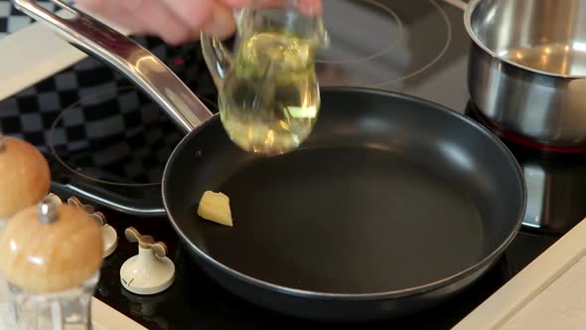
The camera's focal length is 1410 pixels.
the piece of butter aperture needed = 2 cm
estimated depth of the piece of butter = 106 cm
